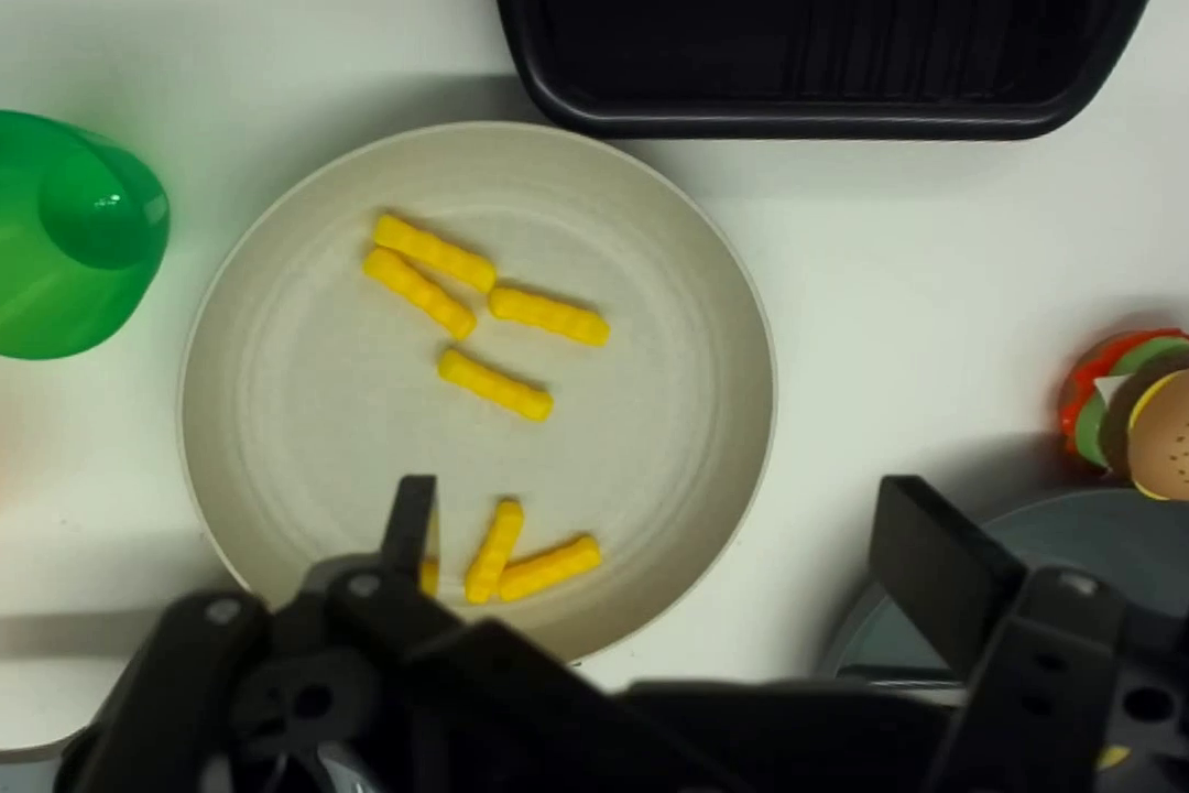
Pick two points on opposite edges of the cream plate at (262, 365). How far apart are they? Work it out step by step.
True span ≈ 24.2 cm
Opposite edges: (196, 321), (771, 438)
Apparent span = √((771 - 196)² + (438 - 321)²) = 587 px
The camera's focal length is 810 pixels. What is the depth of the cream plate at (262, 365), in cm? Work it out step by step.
Depth = focal length · true span / apparent span = 810 · 24.2 / 587 = 33.4 cm
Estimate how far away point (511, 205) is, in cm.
32.4
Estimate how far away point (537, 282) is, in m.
0.339
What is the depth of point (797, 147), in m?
0.336
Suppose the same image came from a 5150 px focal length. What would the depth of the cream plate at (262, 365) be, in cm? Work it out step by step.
Depth = focal length · true span / apparent span = 5150 · 24.2 / 587 = 212.3 cm
